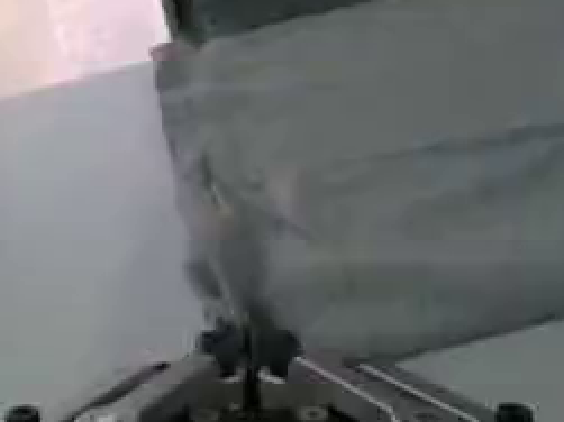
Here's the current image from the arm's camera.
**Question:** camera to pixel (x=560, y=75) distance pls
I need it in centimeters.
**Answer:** 38 cm

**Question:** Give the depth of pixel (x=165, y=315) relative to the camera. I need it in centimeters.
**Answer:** 27 cm

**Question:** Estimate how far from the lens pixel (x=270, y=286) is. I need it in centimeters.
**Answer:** 26 cm

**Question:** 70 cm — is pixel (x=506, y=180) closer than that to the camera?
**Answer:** yes

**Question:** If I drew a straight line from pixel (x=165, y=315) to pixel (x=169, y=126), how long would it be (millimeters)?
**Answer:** 161 mm

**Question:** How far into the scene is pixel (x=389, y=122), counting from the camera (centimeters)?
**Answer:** 36 cm

